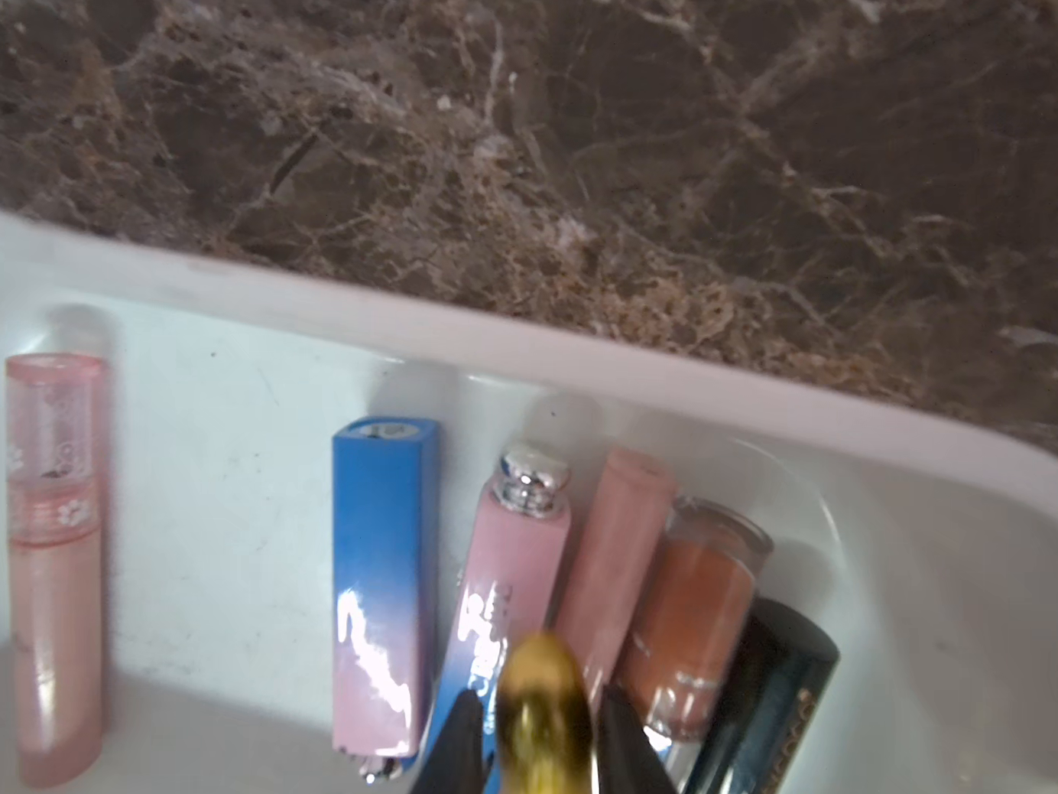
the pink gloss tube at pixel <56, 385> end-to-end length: 106 millimeters.
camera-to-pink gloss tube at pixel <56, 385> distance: 118 millimeters.
